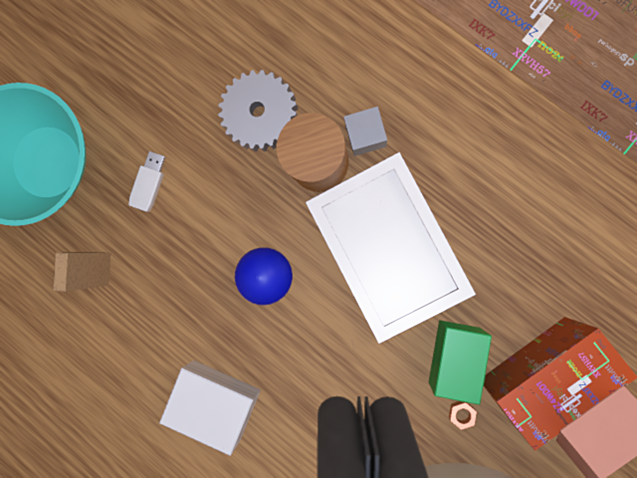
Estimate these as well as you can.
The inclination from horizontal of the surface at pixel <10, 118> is 59°.
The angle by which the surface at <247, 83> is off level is 0°.
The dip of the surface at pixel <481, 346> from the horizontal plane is 0°.
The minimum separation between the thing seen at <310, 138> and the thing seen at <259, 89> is 0.8 cm.
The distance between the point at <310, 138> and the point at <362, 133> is 4.8 cm.
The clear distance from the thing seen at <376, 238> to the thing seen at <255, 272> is 2.9 cm.
